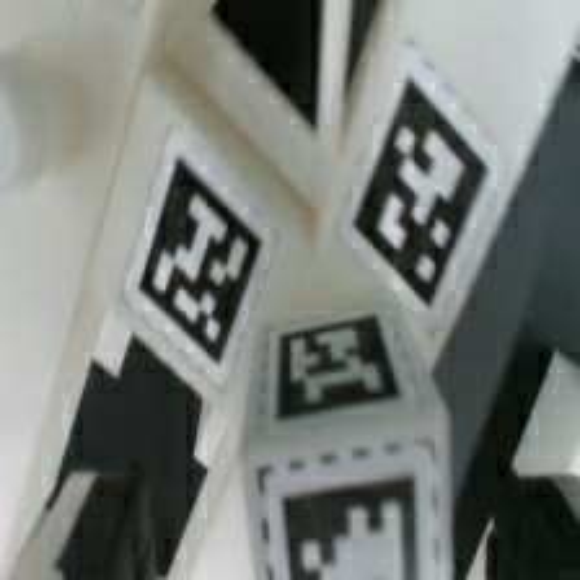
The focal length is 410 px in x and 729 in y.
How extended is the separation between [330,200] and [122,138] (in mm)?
48

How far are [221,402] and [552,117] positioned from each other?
6.39 inches

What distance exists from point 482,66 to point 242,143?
55 millimetres

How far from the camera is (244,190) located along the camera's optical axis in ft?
0.306

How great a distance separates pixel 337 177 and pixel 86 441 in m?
0.180

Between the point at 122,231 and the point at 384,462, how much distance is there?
2.65 inches

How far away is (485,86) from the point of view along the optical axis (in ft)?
0.295

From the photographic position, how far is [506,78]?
0.295ft

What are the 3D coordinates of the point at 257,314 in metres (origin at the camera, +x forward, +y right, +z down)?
(0.097, -0.009, 0.004)

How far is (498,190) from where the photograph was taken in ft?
0.301

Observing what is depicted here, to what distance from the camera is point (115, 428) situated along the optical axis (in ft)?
0.702

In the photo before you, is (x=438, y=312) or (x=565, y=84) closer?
(x=438, y=312)

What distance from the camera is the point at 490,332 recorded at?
19.9 centimetres

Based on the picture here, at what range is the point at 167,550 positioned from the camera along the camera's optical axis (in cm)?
22.8

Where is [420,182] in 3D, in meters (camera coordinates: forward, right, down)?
(0.092, 0.029, -0.013)

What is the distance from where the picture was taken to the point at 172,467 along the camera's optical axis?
8.59 inches

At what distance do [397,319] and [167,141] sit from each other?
5.6 cm

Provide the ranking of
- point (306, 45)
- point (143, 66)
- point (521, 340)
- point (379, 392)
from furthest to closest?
point (521, 340) → point (306, 45) → point (143, 66) → point (379, 392)

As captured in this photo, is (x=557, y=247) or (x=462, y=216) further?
(x=557, y=247)

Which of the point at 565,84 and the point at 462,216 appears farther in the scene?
the point at 565,84

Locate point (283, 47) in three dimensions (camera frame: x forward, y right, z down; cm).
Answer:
(17.4, -0.5, -5.7)

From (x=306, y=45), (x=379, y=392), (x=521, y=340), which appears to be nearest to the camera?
(x=379, y=392)

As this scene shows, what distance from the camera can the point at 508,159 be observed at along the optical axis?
91 millimetres
